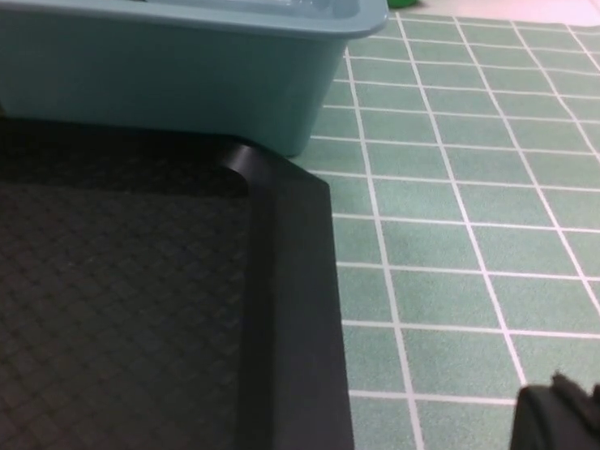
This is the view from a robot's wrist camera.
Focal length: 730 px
- what is distance of the spot at column 589, row 270 to the camera
Round it.
- about 42 cm
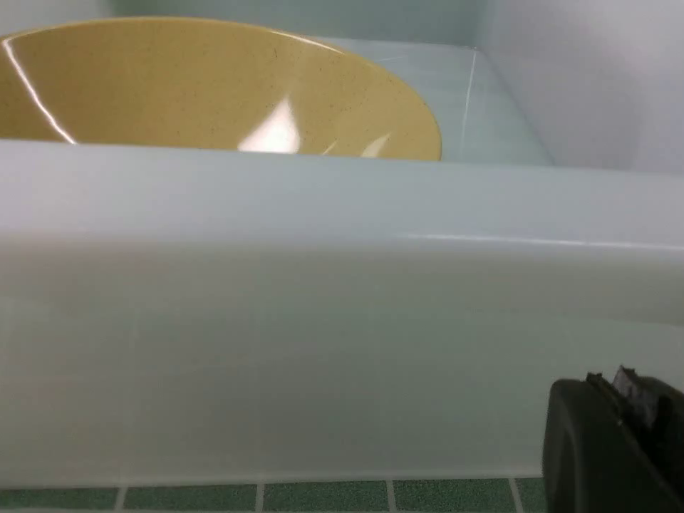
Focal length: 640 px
- what is distance of the spot at column 125, row 102 to the camera
Round it.
- about 34 cm
